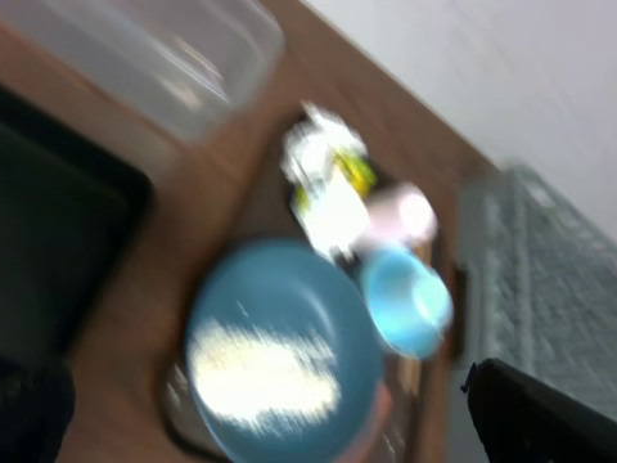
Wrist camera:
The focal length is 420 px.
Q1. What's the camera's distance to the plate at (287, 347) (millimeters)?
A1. About 409 millimeters.

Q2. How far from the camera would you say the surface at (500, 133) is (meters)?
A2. Roughly 0.759 meters.

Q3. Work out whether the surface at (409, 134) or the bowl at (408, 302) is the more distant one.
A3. The surface at (409, 134), it's more distant.

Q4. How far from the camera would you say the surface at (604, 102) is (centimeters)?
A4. Its depth is about 67.5 centimeters.

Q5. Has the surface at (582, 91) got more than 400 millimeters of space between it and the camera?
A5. yes

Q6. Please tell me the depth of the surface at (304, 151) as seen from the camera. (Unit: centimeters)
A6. That's 48.6 centimeters.

